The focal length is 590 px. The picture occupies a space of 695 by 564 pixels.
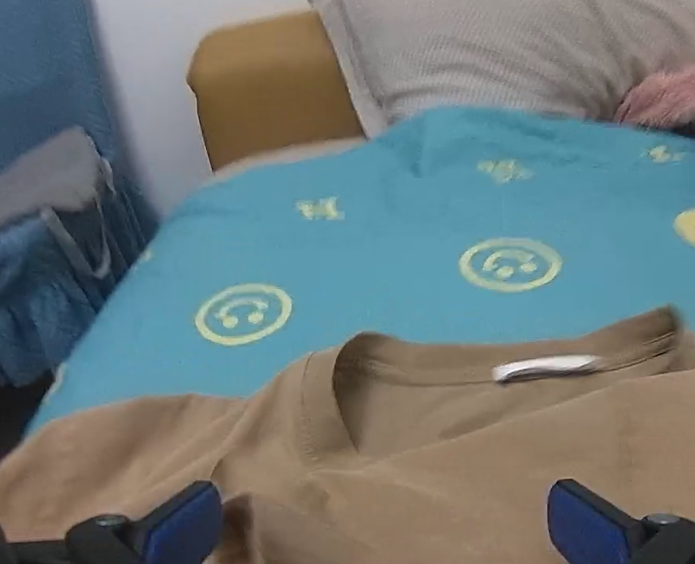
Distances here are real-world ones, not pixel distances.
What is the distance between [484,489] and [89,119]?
0.983 m

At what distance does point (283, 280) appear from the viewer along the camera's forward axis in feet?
1.536

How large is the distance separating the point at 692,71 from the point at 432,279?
0.474 m

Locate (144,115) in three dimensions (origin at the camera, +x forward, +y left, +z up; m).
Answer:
(1.020, 0.373, 0.312)

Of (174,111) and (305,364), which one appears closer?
(305,364)

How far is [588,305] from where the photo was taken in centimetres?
37.3

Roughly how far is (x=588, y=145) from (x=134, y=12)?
78.7 centimetres

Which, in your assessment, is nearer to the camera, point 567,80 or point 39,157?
point 567,80

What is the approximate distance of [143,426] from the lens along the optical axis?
300mm

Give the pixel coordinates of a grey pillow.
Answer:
(544,31)

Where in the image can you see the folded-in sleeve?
(456, 492)

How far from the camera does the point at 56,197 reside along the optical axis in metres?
0.762

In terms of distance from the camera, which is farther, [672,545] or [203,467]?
[203,467]

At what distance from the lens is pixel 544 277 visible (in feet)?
1.342

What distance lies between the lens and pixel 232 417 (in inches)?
11.80

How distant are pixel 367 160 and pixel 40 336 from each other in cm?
50.6

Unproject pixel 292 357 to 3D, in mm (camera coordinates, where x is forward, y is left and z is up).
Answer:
(376, 35, -48)

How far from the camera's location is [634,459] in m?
0.219

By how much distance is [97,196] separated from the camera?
81.6 centimetres
